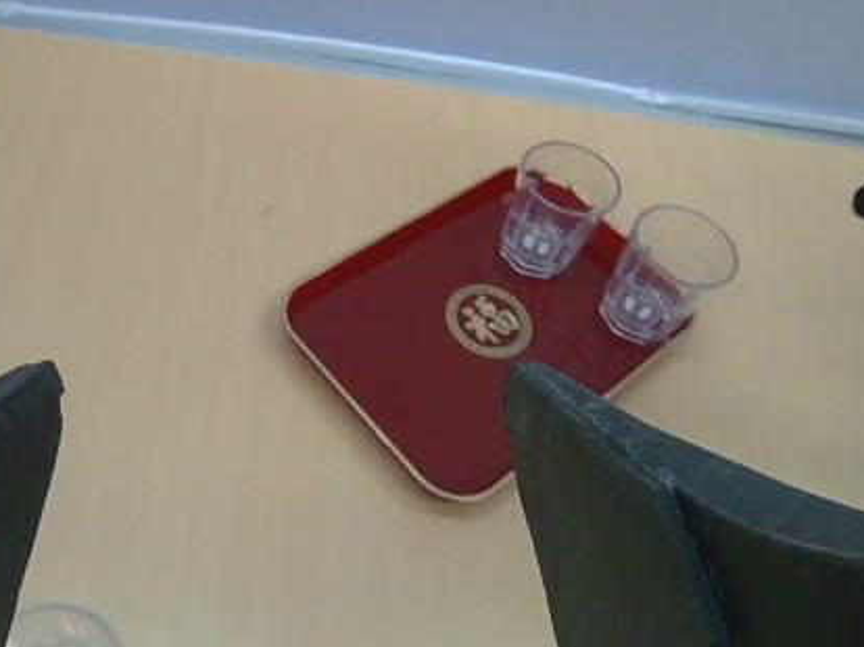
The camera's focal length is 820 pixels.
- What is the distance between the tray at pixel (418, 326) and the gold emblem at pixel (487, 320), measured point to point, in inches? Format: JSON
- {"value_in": 1.8}
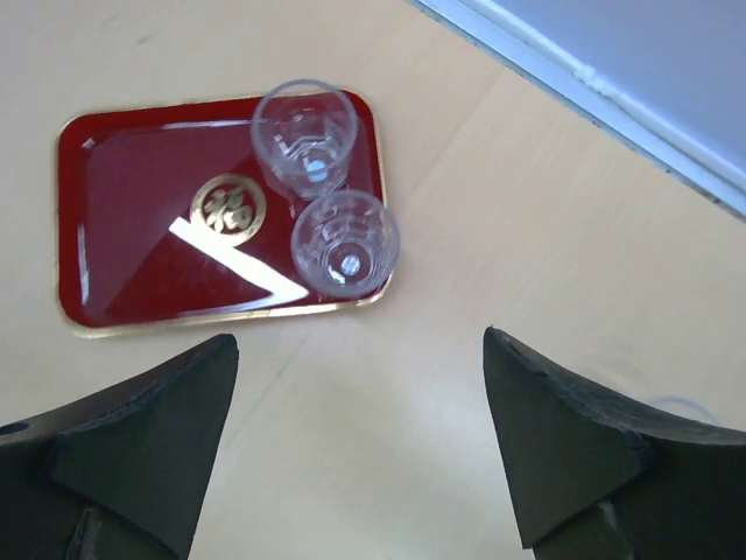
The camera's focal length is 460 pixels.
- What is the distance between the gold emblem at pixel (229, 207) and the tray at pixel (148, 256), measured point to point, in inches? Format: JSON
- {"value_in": 2.7}
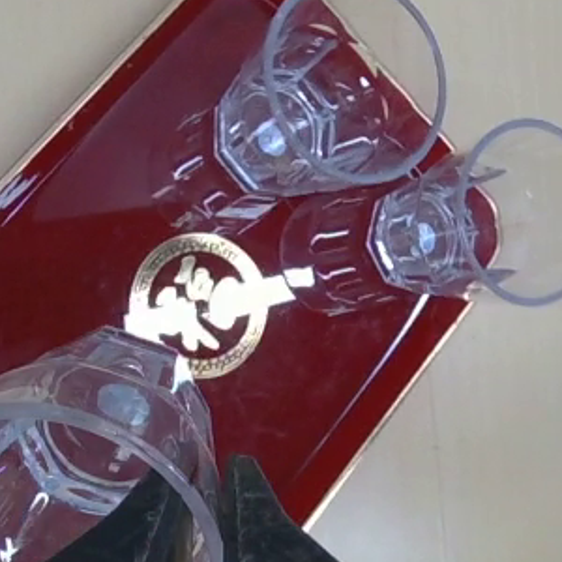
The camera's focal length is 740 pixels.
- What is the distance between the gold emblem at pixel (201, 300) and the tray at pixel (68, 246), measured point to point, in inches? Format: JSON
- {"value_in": 2.1}
